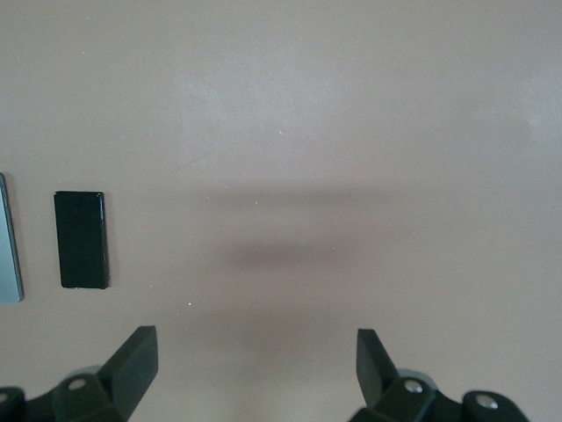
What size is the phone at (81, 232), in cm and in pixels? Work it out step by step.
Real size ≈ 15.8 cm
Endpoints: (78, 192), (85, 287)
Apparent size = √((85 - 78)² + (287 - 192)²) = 95 px
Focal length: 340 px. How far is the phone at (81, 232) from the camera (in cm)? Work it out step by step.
Depth = focal length × real size / apparent size = 340 × 15.8 / 95 = 56.5 cm
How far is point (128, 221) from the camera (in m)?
0.537
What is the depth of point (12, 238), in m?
0.534
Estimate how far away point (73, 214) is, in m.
0.527
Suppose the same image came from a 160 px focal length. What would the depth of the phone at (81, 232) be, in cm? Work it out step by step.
Depth = focal length × real size / apparent size = 160 × 15.8 / 95 = 26.6 cm
